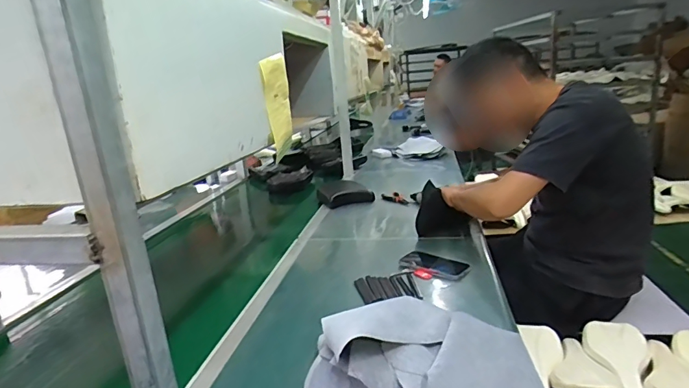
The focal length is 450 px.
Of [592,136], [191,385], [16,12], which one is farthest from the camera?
[592,136]

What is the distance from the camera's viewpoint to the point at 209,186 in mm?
2146

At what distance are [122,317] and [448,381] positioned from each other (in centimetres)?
41.5

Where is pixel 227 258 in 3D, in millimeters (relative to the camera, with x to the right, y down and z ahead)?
(-672, 370, 2566)

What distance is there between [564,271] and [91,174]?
1.07 meters

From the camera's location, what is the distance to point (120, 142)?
0.53 m

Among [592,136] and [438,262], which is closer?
[592,136]

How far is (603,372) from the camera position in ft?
3.00

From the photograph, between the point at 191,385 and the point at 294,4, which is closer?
the point at 191,385

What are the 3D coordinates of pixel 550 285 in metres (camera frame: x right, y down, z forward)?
(0.532, 0.235, 1.154)

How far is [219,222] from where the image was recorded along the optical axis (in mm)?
2210

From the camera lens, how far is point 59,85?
0.48 meters

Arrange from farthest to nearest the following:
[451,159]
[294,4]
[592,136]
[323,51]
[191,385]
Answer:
[451,159]
[323,51]
[294,4]
[592,136]
[191,385]

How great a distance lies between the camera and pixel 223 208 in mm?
2209

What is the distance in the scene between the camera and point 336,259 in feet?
5.63

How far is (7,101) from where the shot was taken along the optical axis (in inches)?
22.25

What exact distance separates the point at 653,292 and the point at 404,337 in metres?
0.93

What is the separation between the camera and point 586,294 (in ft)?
3.62

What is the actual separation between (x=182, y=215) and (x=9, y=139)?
5.228 feet

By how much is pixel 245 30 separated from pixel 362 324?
60.3 centimetres

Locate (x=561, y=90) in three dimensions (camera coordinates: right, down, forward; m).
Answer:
(0.544, -0.259, 1.121)

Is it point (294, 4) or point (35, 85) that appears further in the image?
point (294, 4)

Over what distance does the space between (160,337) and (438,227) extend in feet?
2.84
